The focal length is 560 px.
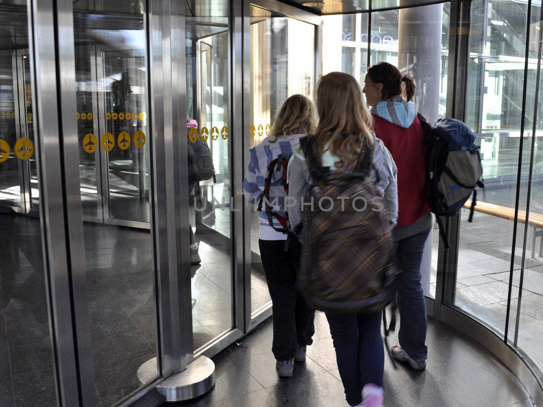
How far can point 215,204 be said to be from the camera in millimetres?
3652

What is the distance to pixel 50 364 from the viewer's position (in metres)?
2.62

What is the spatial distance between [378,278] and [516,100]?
1874 mm

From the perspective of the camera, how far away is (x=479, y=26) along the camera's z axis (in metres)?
3.91

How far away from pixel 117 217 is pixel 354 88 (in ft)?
4.52

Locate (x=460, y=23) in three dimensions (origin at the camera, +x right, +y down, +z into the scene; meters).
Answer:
(1.38, -1.32, 4.06)

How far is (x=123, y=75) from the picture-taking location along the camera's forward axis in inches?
113

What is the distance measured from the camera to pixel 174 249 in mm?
3170

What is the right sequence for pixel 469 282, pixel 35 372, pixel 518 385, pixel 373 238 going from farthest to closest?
pixel 469 282, pixel 518 385, pixel 35 372, pixel 373 238

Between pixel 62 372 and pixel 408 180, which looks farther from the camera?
pixel 408 180

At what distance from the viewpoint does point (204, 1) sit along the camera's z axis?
11.1ft

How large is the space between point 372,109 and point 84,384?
7.18 ft

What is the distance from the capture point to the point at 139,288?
3087 millimetres

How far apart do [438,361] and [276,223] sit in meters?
1.51

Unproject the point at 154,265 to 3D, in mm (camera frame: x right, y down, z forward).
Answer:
(-648, 342, 3126)

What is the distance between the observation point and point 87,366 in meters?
2.65

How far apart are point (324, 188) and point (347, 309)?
1.71 ft

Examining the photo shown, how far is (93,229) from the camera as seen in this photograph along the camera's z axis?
2689mm

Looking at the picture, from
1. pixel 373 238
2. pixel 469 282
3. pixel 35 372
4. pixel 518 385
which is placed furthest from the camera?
pixel 469 282

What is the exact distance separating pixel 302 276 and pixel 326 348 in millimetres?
1622

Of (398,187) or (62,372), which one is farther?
(398,187)

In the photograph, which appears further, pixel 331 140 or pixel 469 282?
pixel 469 282

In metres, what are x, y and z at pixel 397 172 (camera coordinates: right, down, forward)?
(0.76, -0.19, 3.38)
